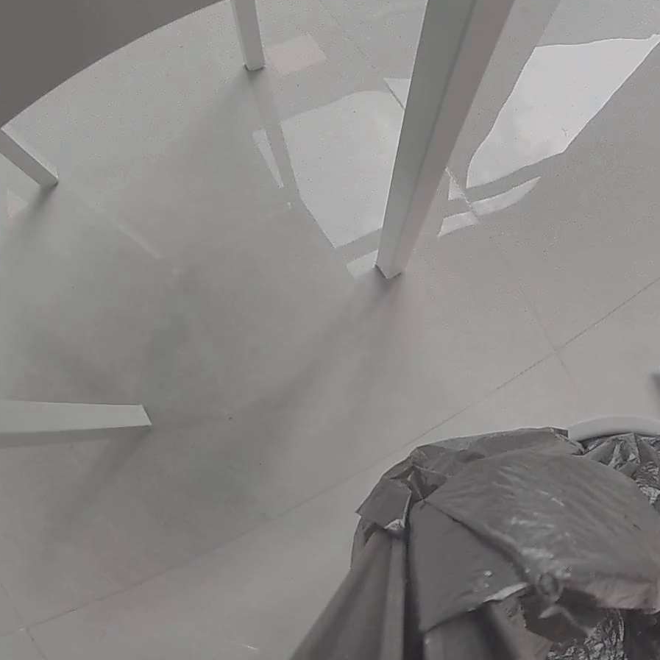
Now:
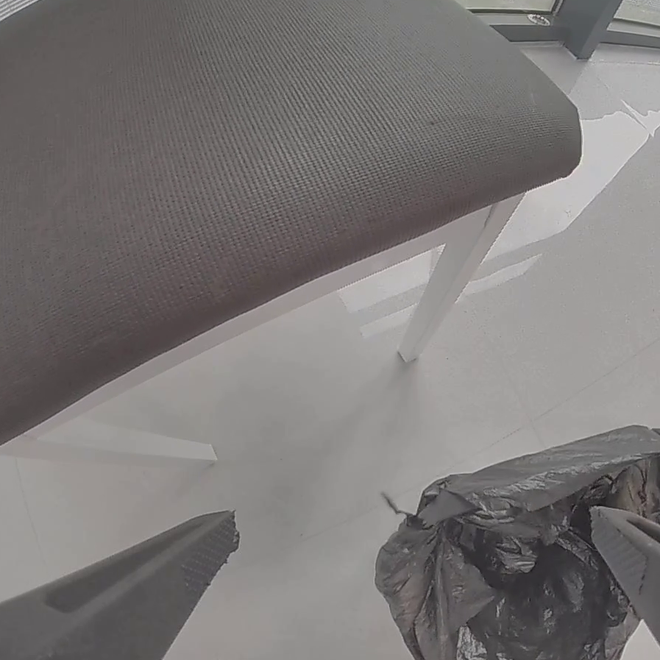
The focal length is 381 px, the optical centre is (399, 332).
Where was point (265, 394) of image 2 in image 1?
[205, 334]
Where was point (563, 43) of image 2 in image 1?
out of view
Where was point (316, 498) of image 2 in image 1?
[279, 466]
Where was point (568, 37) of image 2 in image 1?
out of view
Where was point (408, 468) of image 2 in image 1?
[397, 420]
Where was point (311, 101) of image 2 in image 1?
out of view
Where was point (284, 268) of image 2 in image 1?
moved
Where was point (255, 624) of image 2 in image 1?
[220, 625]
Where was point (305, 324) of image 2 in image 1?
[253, 239]
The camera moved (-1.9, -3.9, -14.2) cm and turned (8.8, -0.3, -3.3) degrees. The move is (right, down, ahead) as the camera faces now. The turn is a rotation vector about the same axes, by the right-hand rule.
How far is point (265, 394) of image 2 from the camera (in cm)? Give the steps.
In image 1: (205, 334)
Lens distortion: too large to triangulate
Depth ≈ 53.1 cm
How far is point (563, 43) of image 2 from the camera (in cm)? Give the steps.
In image 1: out of view, so can't triangulate
Depth ≈ 96.6 cm
